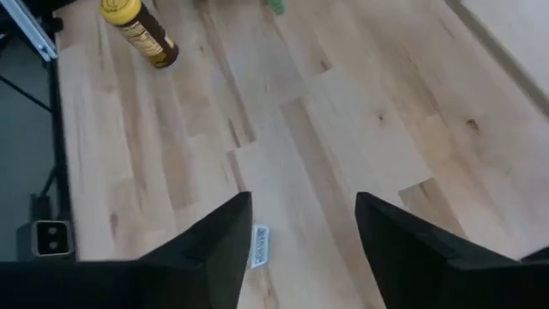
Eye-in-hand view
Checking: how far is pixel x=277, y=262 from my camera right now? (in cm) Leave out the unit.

31.8

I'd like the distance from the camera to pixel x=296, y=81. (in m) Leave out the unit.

0.380

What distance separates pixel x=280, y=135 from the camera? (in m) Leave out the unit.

0.362

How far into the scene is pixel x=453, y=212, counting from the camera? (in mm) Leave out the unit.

302

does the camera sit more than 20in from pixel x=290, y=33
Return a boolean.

False

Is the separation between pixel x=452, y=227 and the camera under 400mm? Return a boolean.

True

